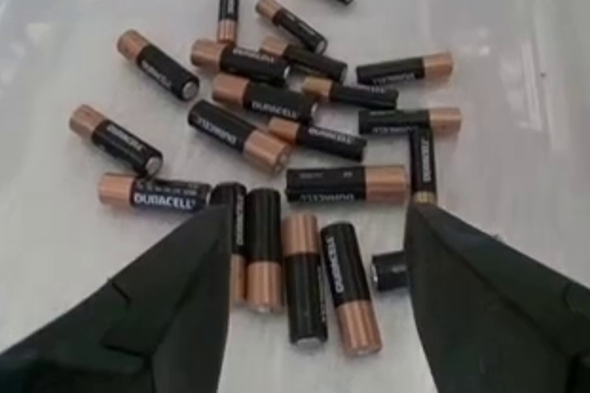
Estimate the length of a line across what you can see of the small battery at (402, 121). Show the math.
Physical size ≈ 4.3 cm
Edge pixels: (359, 121), (461, 121)
Size in the image = 461 - 359 = 102 px
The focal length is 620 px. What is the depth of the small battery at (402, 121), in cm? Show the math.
Depth = focal length * physical size / size in the image = 620 * 4.3 / 102 = 26.1 cm
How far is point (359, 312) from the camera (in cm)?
21.7
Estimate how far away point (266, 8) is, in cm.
30.7
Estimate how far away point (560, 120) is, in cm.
26.0
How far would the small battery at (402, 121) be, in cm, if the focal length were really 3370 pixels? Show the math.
Depth = focal length * physical size / size in the image = 3370 * 4.3 / 102 = 142.1 cm
